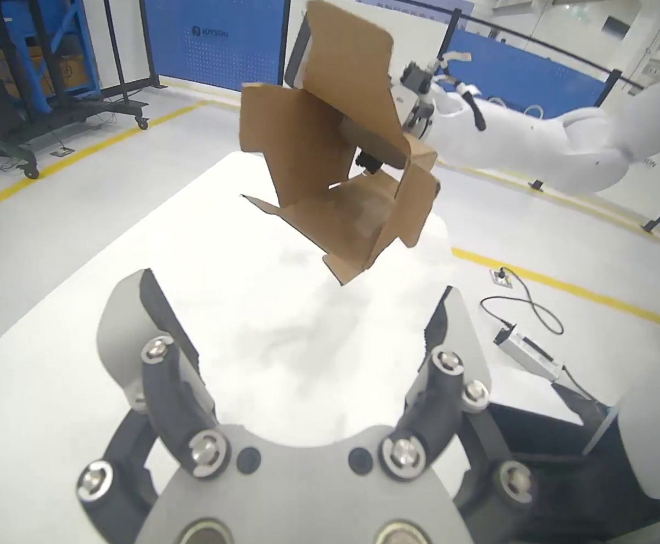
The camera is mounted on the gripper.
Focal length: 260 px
Could you estimate how much farther the spot at pixel 97,229 is from the camera than the spot at pixel 66,260? Use a full sentence.
Answer:
The spot at pixel 97,229 sits deeper in the scene than the spot at pixel 66,260, by 0.16 m.
From where the camera sits, does the spot at pixel 65,312 lie nearer than the blue perforated partition panel located at 209,31?
Answer:
Yes.
distance from camera to the spot at pixel 68,167? Use a full sentence.
Answer:
The depth of the spot at pixel 68,167 is 1.46 m.
For this image, determine the depth of the spot at pixel 197,160. Use a full sentence.
Answer:
The distance from the camera to the spot at pixel 197,160 is 1.83 m.
Please estimate how far the spot at pixel 97,229 lies from the blue perforated partition panel located at 209,31. Use a full sentence.
Answer:
Measured point to point, the spot at pixel 97,229 and the blue perforated partition panel located at 209,31 are 2.51 m apart.
At what distance from the camera does the spot at pixel 171,128 appear? Use a full sentence.
Answer:
The distance from the camera to the spot at pixel 171,128 comes out to 2.13 m.
